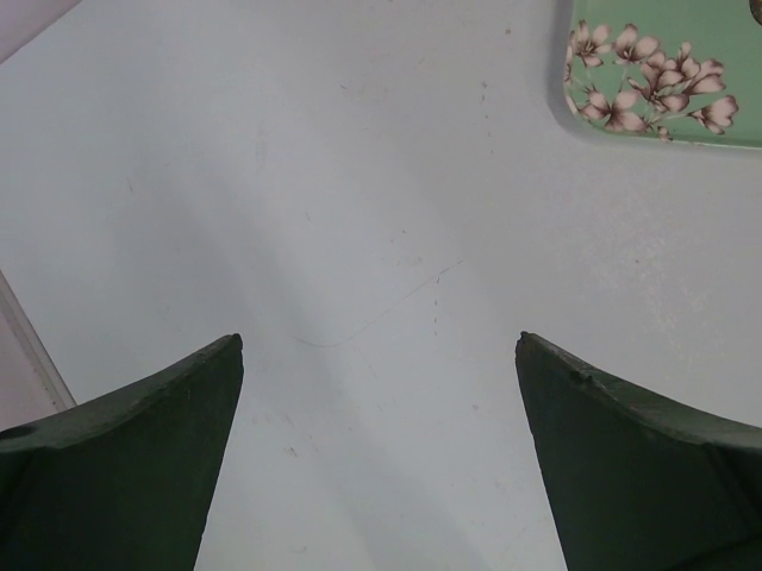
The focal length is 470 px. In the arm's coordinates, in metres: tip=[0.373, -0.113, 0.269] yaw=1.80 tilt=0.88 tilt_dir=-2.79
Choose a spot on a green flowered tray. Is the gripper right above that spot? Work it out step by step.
Green flowered tray: at (662, 70)
Spot straight below the gripper: (427, 305)
Gap right in the image ≈ 0.188 m
Gap up in the image ≈ 0.185 m
Image right, in the arm's axes = (cos(yaw), sin(yaw)) = (cos(1.80), sin(1.80)) = (-0.227, 0.974)
Image up, in the arm's axes = (-sin(yaw), cos(yaw)) = (-0.974, -0.227)
Move = gap right × image right + gap up × image up = 0.188 × (-0.227, 0.974) + 0.185 × (-0.974, -0.227) = (-0.223, 0.141) m
Target = tip + move = (0.373, -0.113) + (-0.223, 0.141) = (0.150, 0.028) m
Length of the move = √((-0.223)² + 0.141²) = 0.264 m
Lined up (within 0.02 m)? 0.264 ≥ 0.02, so no
